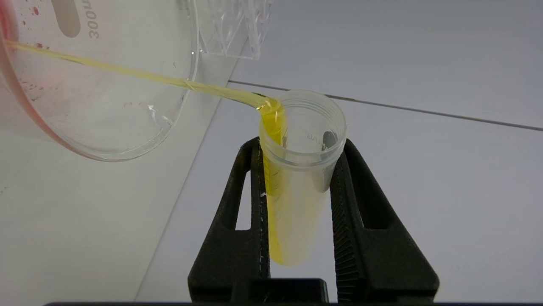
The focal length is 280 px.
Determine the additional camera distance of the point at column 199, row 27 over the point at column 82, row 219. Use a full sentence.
The depth offset of the point at column 199, row 27 relative to the point at column 82, row 219 is 10.6 centimetres.

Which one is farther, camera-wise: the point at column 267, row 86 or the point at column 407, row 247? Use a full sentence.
From the camera's viewpoint, the farther of the point at column 267, row 86 and the point at column 407, row 247 is the point at column 267, row 86.

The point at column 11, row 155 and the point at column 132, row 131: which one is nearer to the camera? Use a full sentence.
Of the two, the point at column 11, row 155 and the point at column 132, row 131, the one nearest the camera is the point at column 11, row 155.

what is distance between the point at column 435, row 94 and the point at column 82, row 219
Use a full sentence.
The real-world distance between the point at column 435, row 94 and the point at column 82, row 219 is approximately 44.9 centimetres.

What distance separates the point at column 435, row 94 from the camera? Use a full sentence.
The range from the camera to the point at column 435, row 94 is 39.9 centimetres.

